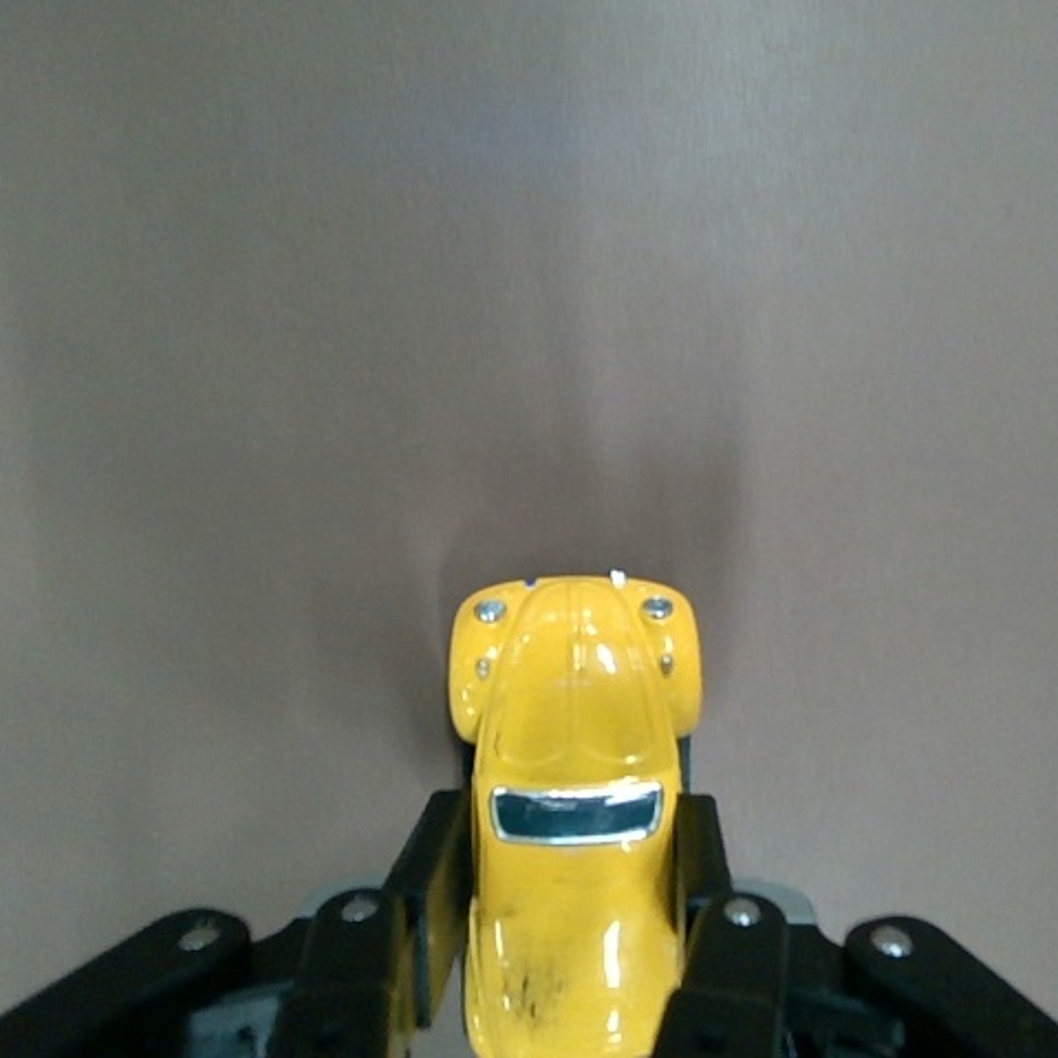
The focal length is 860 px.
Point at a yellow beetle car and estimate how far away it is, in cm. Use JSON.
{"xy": [571, 671], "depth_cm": 14.7}
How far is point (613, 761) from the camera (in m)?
0.14
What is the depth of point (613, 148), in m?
0.17
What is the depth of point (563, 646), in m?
0.15
